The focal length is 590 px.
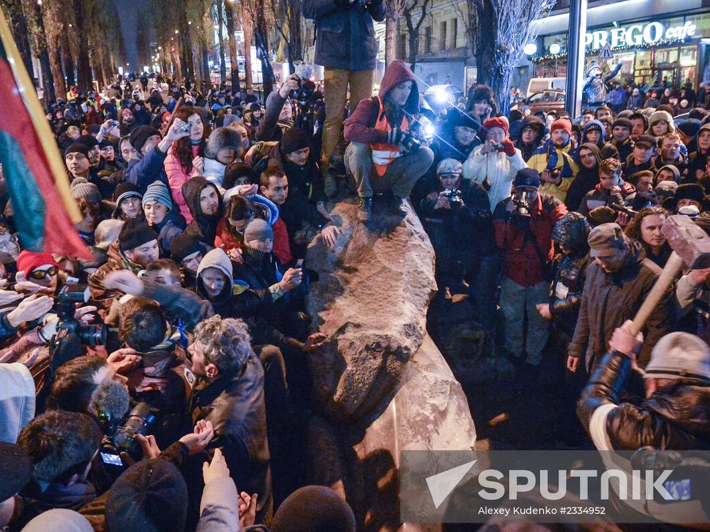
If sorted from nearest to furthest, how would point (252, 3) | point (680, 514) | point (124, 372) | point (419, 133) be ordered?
point (680, 514) → point (124, 372) → point (419, 133) → point (252, 3)

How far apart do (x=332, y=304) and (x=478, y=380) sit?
1916 mm

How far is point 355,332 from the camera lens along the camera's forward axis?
4270mm

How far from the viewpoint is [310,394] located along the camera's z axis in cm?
443

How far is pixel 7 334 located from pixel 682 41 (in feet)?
105

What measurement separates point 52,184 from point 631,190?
5391mm

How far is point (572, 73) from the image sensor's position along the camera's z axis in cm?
1134

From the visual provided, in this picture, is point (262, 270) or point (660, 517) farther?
point (262, 270)

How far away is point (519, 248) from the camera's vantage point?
5510mm

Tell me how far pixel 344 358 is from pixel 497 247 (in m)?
2.20

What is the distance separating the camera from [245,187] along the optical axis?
4.89 meters

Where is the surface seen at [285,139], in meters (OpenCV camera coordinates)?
(-0.61, -1.12, 5.19)

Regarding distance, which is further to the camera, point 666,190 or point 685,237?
point 666,190

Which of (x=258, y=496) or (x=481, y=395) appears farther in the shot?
(x=481, y=395)

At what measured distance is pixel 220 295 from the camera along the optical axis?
13.1 feet

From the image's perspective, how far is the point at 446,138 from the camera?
613 cm

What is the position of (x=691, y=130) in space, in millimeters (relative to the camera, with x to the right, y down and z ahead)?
(4679, -1888, 8016)

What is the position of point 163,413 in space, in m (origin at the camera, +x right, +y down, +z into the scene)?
(-1.11, 0.86, 3.45)

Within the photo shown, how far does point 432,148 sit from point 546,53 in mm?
35024

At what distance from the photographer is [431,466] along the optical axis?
12.9ft

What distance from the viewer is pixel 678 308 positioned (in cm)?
387

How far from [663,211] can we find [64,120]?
12.9 m

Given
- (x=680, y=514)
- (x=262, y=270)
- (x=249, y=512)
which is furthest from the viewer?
(x=262, y=270)
